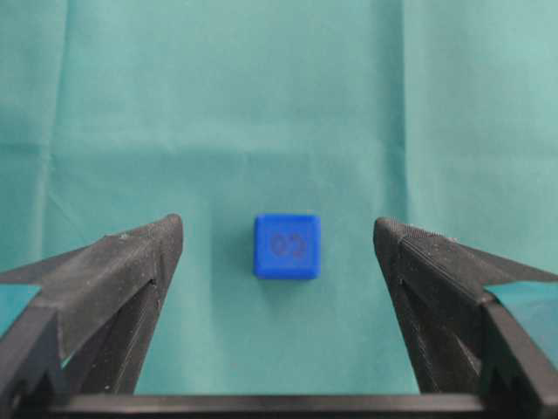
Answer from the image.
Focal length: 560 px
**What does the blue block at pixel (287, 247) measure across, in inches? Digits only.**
1.5

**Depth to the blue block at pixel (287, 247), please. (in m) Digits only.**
0.323

